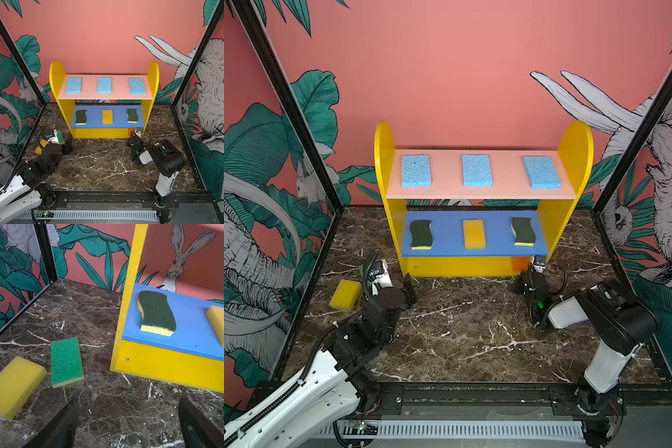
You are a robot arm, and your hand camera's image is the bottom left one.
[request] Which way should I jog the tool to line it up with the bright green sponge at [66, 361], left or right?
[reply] The lateral correction needed for the bright green sponge at [66, 361] is to the left.
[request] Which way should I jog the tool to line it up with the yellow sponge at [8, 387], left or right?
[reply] The lateral correction needed for the yellow sponge at [8, 387] is to the left.
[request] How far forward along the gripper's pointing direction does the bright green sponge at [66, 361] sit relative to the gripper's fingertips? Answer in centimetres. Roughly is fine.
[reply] For the fingertips to be even with the bright green sponge at [66, 361], the arm must advance 19 cm.
